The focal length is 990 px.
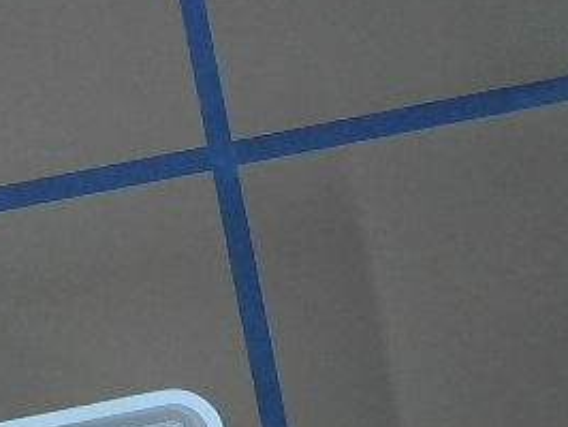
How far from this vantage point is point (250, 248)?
15.39 inches

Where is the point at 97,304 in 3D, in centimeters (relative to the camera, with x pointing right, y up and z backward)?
(-7.3, -3.5, -38.3)

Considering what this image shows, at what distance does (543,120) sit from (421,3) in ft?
0.22

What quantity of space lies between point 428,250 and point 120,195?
0.12 m

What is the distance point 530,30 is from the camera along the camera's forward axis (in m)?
0.41

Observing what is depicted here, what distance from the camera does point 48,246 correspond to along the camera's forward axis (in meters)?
0.39

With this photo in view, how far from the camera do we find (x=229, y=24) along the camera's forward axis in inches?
15.84

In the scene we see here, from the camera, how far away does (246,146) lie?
39.6 centimetres

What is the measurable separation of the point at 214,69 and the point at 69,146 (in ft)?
0.21

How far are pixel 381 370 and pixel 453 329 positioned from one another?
0.106ft

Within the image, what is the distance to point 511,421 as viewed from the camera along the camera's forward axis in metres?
0.39

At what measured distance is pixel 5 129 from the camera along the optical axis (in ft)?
1.28

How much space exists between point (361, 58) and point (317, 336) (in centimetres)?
11.1

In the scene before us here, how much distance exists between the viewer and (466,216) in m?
0.40

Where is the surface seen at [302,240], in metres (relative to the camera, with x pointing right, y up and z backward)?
(0.007, -0.011, -0.393)

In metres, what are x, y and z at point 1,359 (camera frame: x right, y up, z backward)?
(-0.110, -0.057, -0.377)

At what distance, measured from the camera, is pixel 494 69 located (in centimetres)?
40.7

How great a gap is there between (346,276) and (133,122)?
10.4 cm
